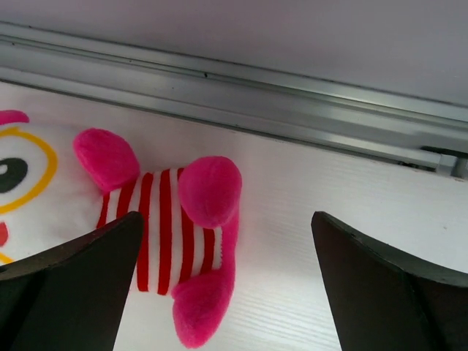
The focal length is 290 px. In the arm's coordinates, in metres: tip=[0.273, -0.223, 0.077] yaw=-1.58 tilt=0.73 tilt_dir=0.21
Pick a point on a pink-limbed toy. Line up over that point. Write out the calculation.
Pink-limbed toy: pixel (70, 180)
Going straight down, the gripper lands at: (229, 212)
Gap right in the picture ≈ -0.090 m
Gap up in the picture ≈ 0.015 m
Picture right, in the arm's axes = (cos(yaw), sin(yaw)) = (cos(-1.58), sin(-1.58)) = (-0.009, -1.000)
Picture up, in the arm's axes = (-sin(yaw), cos(yaw)) = (1.000, -0.009)
Move = gap right × picture right + gap up × picture up = -0.090 × (-0.009, -1.000) + 0.015 × (1.000, -0.009) = (0.016, 0.090) m
Target = tip + move = (0.273, -0.223) + (0.016, 0.090) = (0.289, -0.133) m
Length of the move = √(0.016² + 0.090²) = 0.091 m
Already lined up (within 0.02 m)? 0.091 ≥ 0.02, so no
